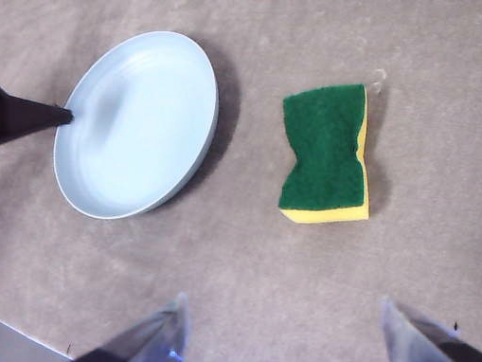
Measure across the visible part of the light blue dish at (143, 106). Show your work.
True span ≈ 19.7 cm
Edge pixels: (80, 211), (193, 42)
Apparent span = √((193 − 80)² + (211 − 42)²) = 203 px
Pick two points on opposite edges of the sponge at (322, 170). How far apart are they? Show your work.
True span ≈ 10.4 cm
Edge pixels: (321, 88), (324, 221)
Apparent span = √((324 − 321)² + (221 − 88)²) = 133 px
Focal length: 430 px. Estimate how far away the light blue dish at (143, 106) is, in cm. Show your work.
Depth = focal length × true span ÷ apparent span = 430 × 19.7 ÷ 203 = 41.7 cm
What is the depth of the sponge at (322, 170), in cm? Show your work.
Depth = focal length × true span ÷ apparent span = 430 × 10.4 ÷ 133 = 33.6 cm
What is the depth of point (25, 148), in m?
0.520
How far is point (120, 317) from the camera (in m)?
0.399
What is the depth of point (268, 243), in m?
0.359
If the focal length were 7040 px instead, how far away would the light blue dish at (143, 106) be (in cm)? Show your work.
Depth = focal length × true span ÷ apparent span = 7040 × 19.7 ÷ 203 = 683.2 cm
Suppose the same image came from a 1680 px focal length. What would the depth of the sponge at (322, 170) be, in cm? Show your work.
Depth = focal length × true span ÷ apparent span = 1680 × 10.4 ÷ 133 = 131.4 cm
